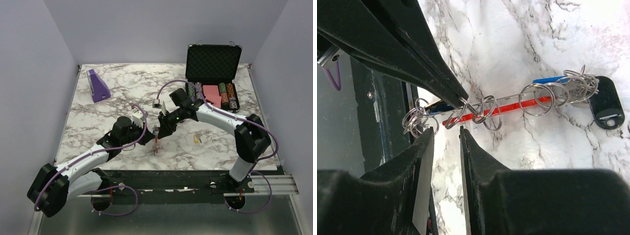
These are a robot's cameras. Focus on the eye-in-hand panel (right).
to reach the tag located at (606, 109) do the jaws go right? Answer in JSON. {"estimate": true}
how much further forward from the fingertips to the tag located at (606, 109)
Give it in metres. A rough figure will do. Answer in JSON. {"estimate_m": 0.03}
